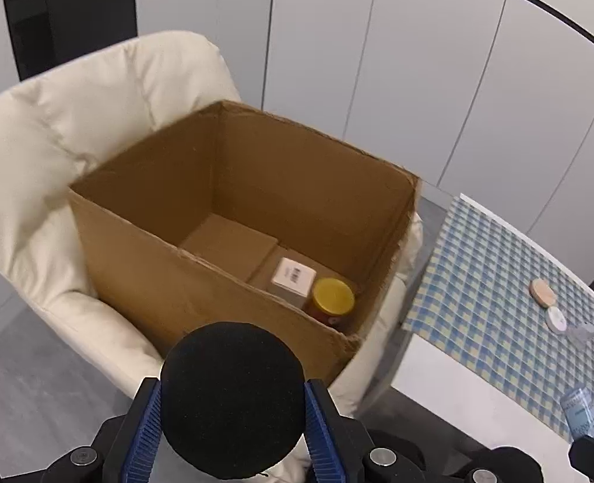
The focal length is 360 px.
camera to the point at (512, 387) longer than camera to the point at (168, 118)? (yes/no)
no
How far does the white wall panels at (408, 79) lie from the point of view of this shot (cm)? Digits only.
129.7
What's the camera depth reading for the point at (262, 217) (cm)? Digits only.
58.0
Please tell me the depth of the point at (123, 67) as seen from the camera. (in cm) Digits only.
45.4
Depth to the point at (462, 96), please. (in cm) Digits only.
122.7
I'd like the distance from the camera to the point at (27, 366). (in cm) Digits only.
71.6
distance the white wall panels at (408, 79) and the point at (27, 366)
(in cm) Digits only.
162.7
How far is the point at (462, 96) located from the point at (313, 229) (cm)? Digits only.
108.4
